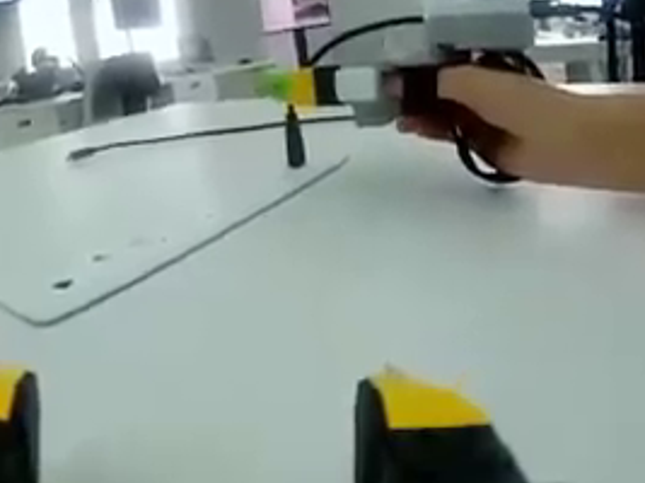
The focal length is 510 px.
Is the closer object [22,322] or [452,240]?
[22,322]

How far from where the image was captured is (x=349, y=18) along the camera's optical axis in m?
4.88

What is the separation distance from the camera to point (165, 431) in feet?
0.48

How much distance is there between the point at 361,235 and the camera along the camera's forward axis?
0.924 ft

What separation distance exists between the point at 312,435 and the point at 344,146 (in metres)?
0.39

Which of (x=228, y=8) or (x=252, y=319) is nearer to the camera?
(x=252, y=319)

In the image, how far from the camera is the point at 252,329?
201mm

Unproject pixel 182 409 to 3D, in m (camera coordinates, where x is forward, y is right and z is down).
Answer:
(0.155, -0.042, 0.056)

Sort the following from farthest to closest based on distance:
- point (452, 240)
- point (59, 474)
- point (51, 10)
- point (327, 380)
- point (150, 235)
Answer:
point (51, 10), point (150, 235), point (452, 240), point (327, 380), point (59, 474)

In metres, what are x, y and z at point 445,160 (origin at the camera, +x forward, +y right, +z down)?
(0.405, 0.102, -0.061)

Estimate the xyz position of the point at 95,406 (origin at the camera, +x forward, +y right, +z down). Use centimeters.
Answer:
(15.4, -7.2, 5.9)

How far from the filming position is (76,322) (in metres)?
0.21

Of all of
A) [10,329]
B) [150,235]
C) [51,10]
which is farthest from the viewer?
[51,10]

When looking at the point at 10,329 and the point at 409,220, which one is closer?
the point at 10,329

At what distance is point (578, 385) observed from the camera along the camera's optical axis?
0.476ft

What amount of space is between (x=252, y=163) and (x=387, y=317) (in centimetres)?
29.7

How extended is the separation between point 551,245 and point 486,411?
12.3 centimetres

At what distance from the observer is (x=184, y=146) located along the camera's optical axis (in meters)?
0.58

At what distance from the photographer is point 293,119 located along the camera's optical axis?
0.40 meters

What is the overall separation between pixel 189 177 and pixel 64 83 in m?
2.97

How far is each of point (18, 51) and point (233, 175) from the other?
580.6cm

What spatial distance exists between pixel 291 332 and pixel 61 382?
89mm

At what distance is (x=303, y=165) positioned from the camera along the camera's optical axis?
43.1 centimetres
